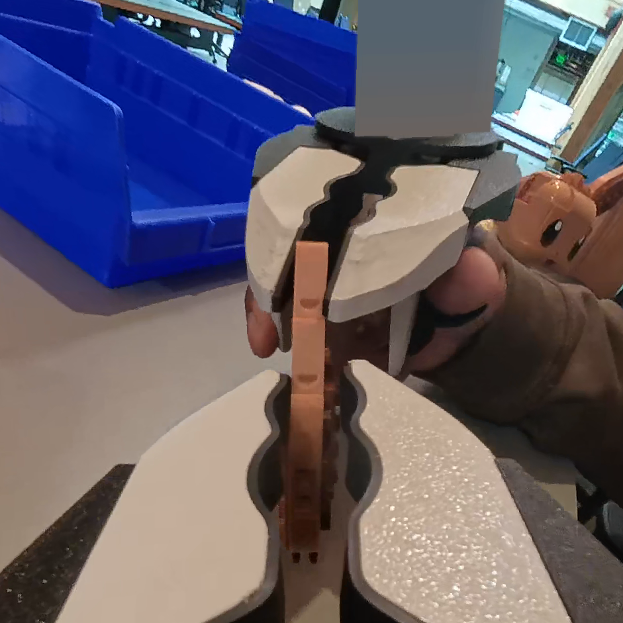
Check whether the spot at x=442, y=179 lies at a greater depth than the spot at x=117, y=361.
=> no
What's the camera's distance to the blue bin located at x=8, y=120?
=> 0.327 m
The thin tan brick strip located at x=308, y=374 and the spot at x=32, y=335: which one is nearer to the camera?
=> the thin tan brick strip located at x=308, y=374
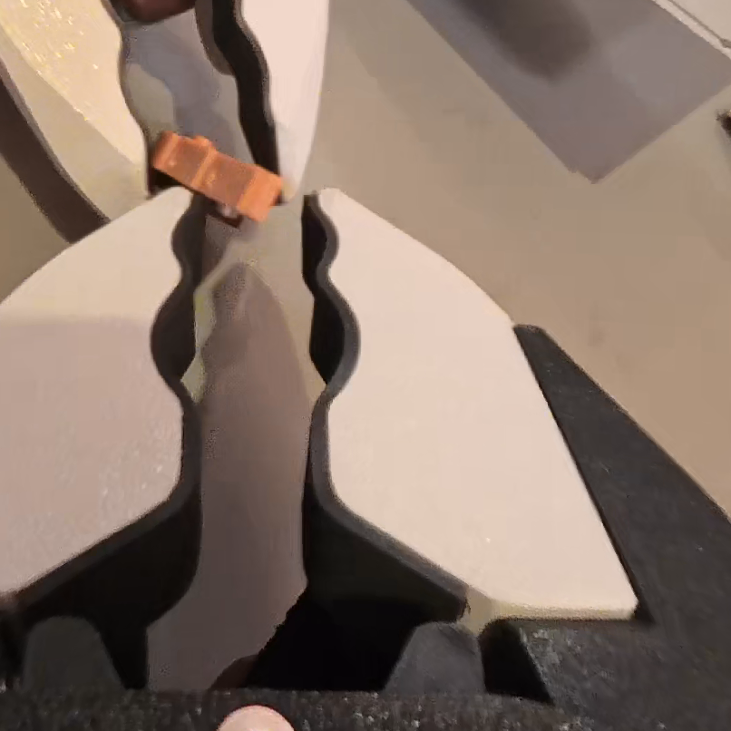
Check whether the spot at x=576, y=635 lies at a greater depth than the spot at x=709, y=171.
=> no
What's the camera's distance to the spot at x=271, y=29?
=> 0.147 m
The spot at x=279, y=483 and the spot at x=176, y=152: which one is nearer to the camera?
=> the spot at x=176, y=152
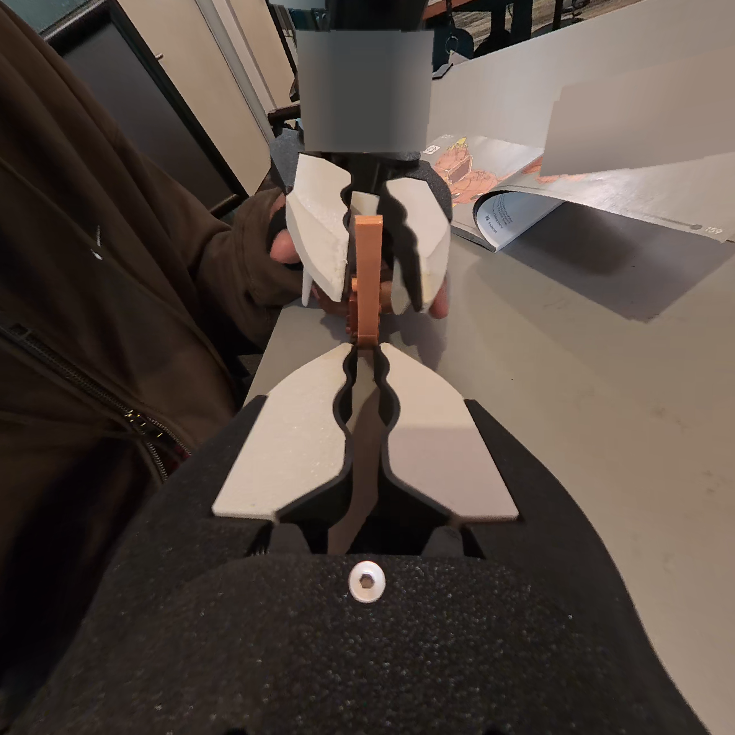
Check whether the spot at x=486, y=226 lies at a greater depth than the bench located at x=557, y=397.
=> yes
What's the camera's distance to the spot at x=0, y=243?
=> 0.192 m
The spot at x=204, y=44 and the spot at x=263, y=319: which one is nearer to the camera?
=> the spot at x=263, y=319
